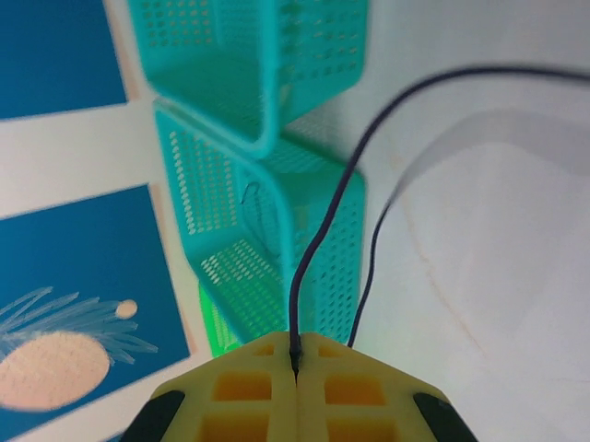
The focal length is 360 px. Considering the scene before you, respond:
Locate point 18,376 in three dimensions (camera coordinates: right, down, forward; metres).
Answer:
(-0.455, 0.258, 0.596)

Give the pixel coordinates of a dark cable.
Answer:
(293,318)

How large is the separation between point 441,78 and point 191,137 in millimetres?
370

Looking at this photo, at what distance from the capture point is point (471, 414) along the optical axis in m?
0.287

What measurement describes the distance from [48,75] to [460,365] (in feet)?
1.807

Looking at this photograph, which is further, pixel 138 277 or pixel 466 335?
pixel 138 277

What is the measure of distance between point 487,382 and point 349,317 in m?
0.138

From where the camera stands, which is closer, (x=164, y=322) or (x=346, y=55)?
(x=346, y=55)

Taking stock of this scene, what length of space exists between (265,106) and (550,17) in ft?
0.480

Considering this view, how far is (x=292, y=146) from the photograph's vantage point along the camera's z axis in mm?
345

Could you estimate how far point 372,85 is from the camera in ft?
0.904

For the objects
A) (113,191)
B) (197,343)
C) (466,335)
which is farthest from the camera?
(197,343)

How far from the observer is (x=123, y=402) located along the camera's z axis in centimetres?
74.1

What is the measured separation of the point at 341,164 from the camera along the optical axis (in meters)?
0.325

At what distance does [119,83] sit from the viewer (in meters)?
0.490

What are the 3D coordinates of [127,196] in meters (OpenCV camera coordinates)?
(-0.258, -0.038, 0.563)

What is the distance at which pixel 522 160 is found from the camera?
19.7 centimetres

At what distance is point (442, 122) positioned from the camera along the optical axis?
0.234m
